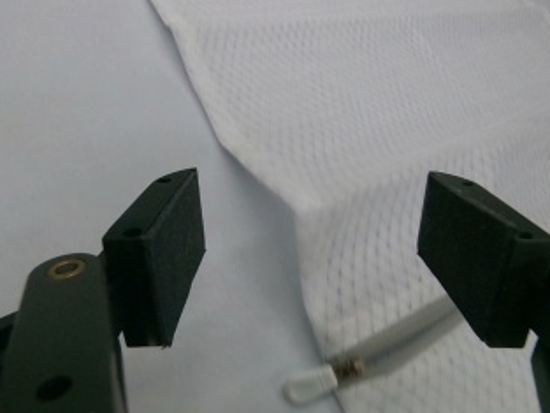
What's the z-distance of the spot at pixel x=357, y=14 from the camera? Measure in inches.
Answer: 11.8
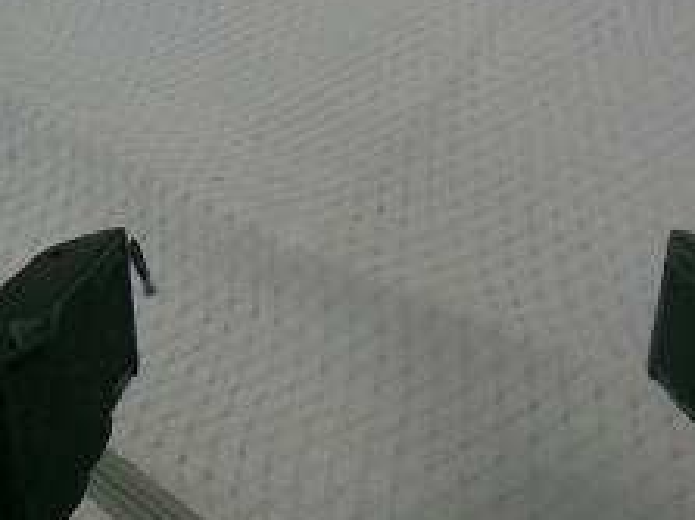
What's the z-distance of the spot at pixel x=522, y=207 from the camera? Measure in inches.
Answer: 7.3
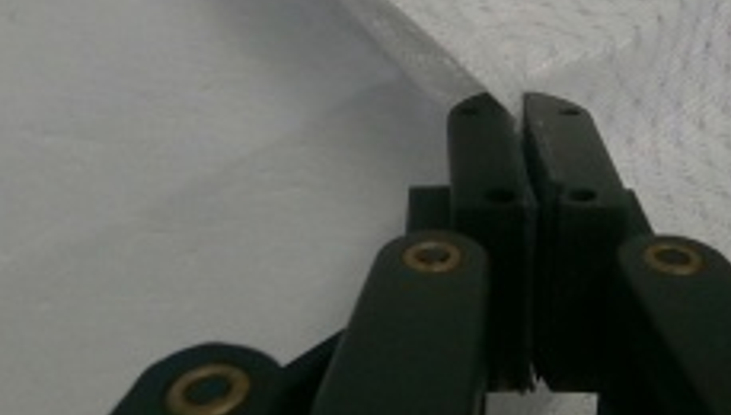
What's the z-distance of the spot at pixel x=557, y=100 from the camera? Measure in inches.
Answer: 4.2
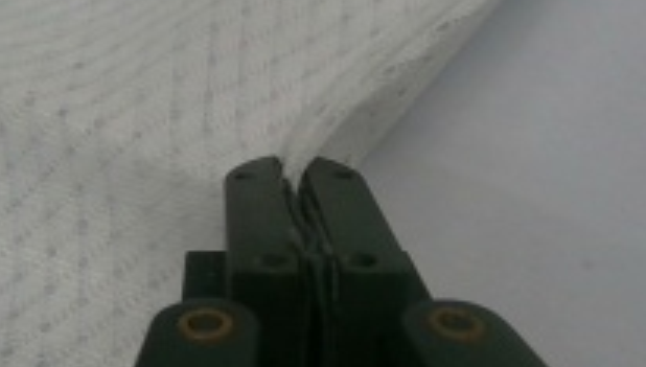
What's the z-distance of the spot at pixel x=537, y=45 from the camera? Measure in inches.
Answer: 5.7
